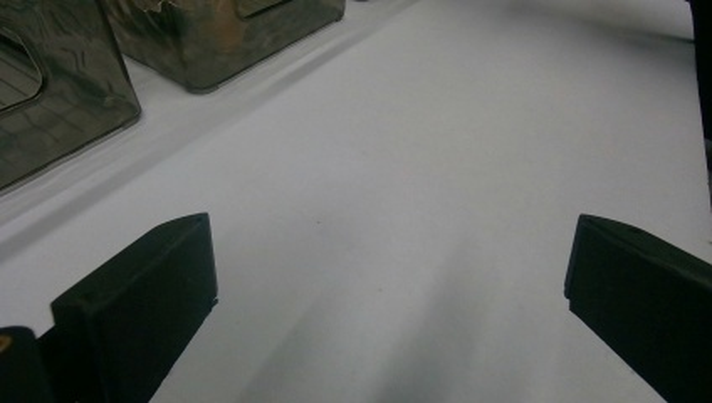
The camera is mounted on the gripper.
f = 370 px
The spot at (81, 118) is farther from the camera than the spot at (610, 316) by 8.8 centimetres.
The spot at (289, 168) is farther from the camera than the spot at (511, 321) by 3.6 centimetres.
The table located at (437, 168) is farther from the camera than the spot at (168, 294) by 12.3 centimetres.
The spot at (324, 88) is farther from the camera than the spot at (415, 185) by 4.2 centimetres.
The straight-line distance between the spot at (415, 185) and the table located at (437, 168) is 1.9 centimetres.
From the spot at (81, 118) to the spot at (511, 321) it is 20.2 centimetres.
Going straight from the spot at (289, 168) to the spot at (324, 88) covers 7.2 centimetres.
